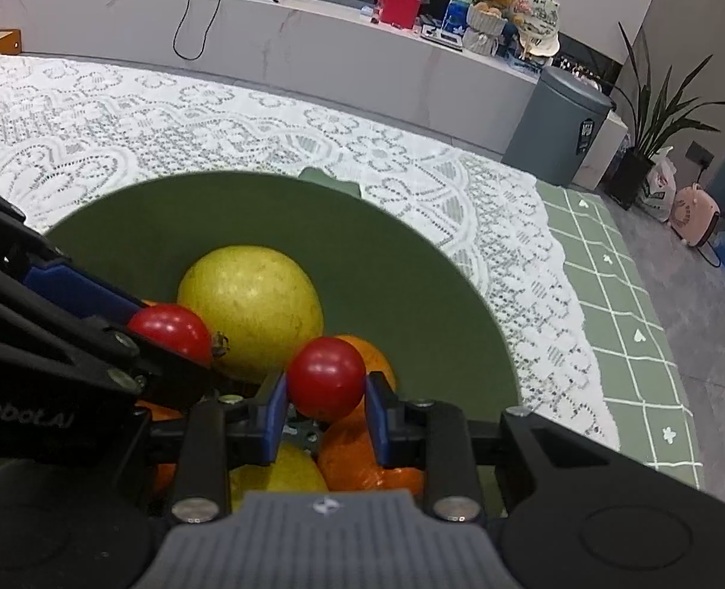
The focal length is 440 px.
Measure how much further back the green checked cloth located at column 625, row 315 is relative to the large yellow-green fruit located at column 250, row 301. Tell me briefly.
About 17.1 cm further away.
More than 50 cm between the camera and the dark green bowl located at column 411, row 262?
no
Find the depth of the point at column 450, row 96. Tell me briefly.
About 139.6 cm.
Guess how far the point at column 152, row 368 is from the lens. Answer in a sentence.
Its depth is about 10.7 cm.
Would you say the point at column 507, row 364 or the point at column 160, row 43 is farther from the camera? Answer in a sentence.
The point at column 160, row 43 is further away.
